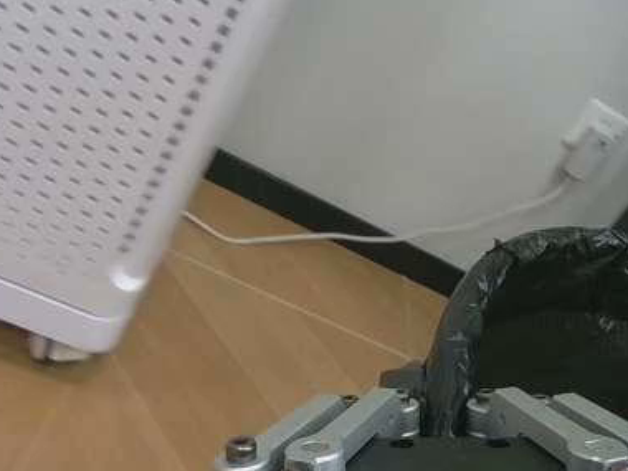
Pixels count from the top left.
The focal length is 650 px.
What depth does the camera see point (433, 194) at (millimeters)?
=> 1098 mm
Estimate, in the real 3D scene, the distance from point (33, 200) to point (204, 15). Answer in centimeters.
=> 20.9 cm
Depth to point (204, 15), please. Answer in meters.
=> 0.474 m
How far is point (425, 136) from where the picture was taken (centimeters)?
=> 105.2 cm
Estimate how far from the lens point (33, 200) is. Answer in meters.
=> 0.554 m
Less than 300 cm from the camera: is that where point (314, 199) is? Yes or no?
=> Yes
